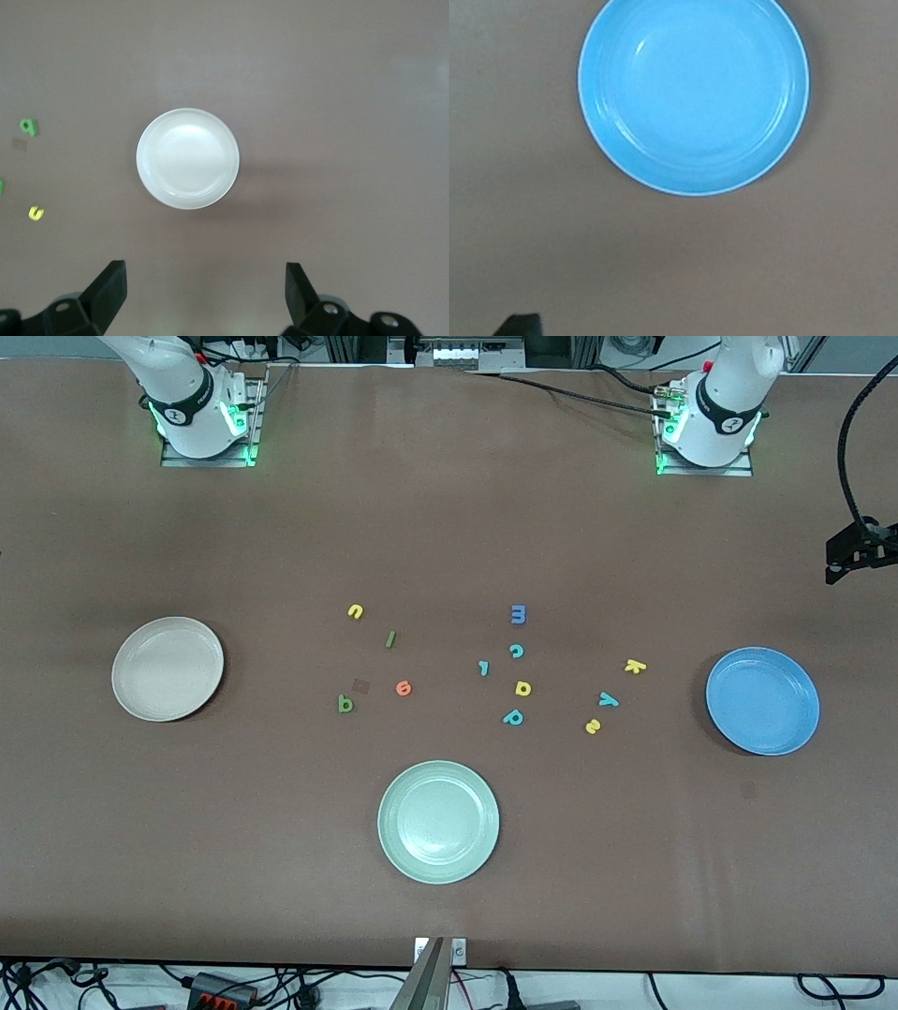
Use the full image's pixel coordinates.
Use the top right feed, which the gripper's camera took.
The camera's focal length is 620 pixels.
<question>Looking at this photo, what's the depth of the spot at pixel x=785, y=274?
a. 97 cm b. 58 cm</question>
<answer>b.</answer>
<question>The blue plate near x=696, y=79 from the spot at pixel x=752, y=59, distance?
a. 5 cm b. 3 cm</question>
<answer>a.</answer>
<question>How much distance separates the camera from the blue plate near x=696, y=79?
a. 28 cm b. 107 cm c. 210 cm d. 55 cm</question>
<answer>d.</answer>
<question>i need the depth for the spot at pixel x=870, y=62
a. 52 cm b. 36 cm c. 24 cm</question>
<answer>a.</answer>
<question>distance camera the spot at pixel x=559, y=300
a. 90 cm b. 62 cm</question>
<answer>b.</answer>
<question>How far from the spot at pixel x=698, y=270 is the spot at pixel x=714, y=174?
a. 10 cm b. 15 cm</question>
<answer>a.</answer>
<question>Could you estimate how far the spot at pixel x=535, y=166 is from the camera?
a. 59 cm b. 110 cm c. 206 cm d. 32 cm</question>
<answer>a.</answer>
